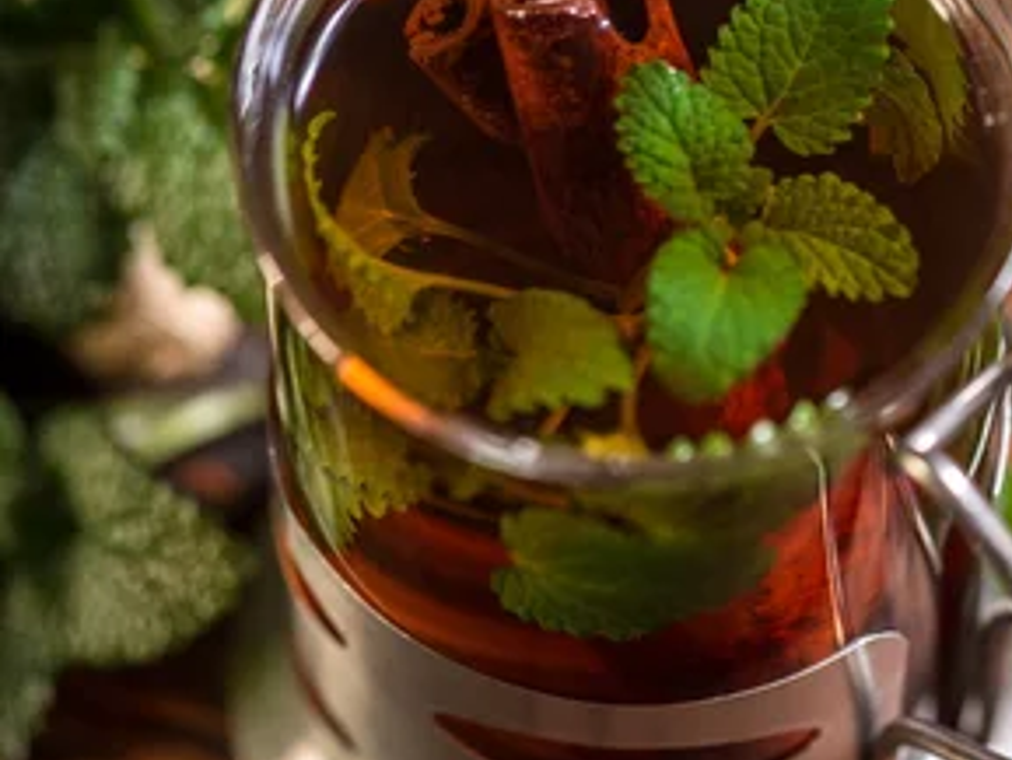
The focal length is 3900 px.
**Give the 3D distance separating the glass rim located at [565, 457] and the dark brown tea located at [628, 274].
Options: 63 millimetres | 29 millimetres | 6 millimetres | 14 millimetres**
29 millimetres

**Now find how far the sprig of herb located at [684, 288] is from the glass cup of tea located at [656, 411]. A rough figure will do.**
12 millimetres

**What's the distance from my viewpoint to the glass cup located at [709, 506]?
Options: 604 millimetres | 356 millimetres | 210 millimetres**
356 millimetres

**Estimate depth: the glass cup of tea located at [656, 411].
Options: 1611 millimetres | 3391 millimetres | 363 millimetres | 765 millimetres**
363 millimetres

**What distance is there between pixel [15, 751] and the glass cup located at [709, 506]?
Options: 111 millimetres | 157 millimetres | 220 millimetres | 79 millimetres**
111 millimetres

**In this picture, how far from the camera is pixel [57, 295]?
Options: 420 millimetres | 287 millimetres | 196 millimetres | 133 millimetres**
420 millimetres

**What is the direct line distance between pixel [558, 162] and pixel [57, 295]?
Options: 28 millimetres | 45 millimetres | 119 millimetres | 74 millimetres**
74 millimetres

